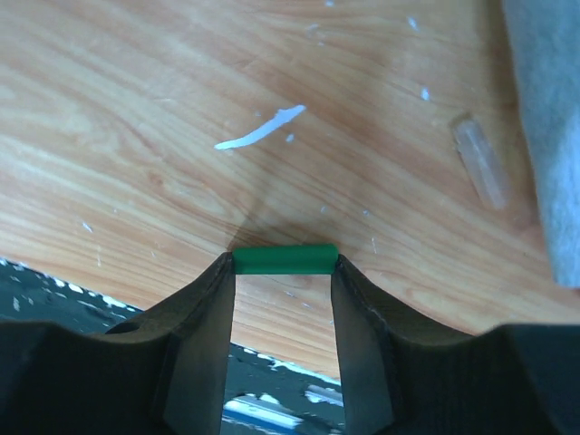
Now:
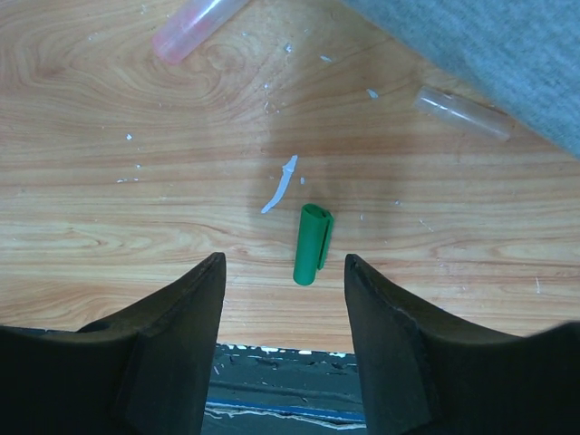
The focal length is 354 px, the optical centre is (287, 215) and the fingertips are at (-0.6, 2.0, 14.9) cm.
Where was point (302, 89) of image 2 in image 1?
[365, 37]
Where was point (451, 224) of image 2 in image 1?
[395, 254]
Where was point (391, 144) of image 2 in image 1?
[401, 153]
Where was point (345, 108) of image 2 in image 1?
[390, 90]
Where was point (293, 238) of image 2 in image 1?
[234, 196]
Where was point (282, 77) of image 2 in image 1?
[357, 8]
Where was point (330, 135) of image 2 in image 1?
[354, 108]
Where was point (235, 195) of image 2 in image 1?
[194, 108]
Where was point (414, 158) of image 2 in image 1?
[411, 178]
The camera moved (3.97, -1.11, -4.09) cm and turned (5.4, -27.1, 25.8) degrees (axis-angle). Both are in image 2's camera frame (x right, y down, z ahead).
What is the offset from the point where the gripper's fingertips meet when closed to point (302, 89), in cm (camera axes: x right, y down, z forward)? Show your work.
Match in image 1: (365, 37)
Lens distortion: small
Corrected for the turn = (365, 37) rotated by (-5.4, 27.1, -25.8) degrees = (460, -9)
Shift in x = 460 - 302 = 158 px
Pixels from centre = 460 - 287 = 173 px
Depth = (focal length * move right - pixels from centre * move ahead) / shift = (354 * 3.97 - 173 * (-4.09)) / 158 = (1405.38 - (-707.57)) / 158 = 2112.95 / 158 = 13.4 cm
Right of the camera = (x - centre x) * depth / focal length = (302 - 287) * 13.4 / 354 = 0.6 cm
Down from the camera = (y - centre y) * depth / focal length = (89 - 215) * 13.4 / 354 = -4.8 cm
Offset = (right, down, depth) - fingertips = (0.6, -4.8, 13.4) - (-0.6, 2.0, 14.9) = (1.2, -6.8, -1.5) cm
Would the fingertips close on that exact spot? no
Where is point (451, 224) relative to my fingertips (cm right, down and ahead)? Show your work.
Match in image 1: (395, 254)
Lens distortion: small
Corrected for the turn = (395, 254) rotated by (-5.4, 27.1, -25.8) degrees = (644, 191)
Shift in x = 644 - 451 = 193 px
Pixels from centre = 644 - 287 = 357 px
Depth = (focal length * move right - pixels from centre * move ahead) / shift = (354 * 3.97 - 357 * (-4.09)) / 193 = (1405.38 - (-1460.13)) / 193 = 2865.51 / 193 = 14.8 cm
Right of the camera = (x - centre x) * depth / focal length = (451 - 287) * 14.8 / 354 = 6.9 cm
Down from the camera = (y - centre y) * depth / focal length = (224 - 215) * 14.8 / 354 = 0.4 cm
Offset = (right, down, depth) - fingertips = (6.9, 0.4, 14.8) - (-0.6, 2.0, 14.9) = (7.5, -1.6, -0.1) cm
Would the fingertips close on that exact spot? no
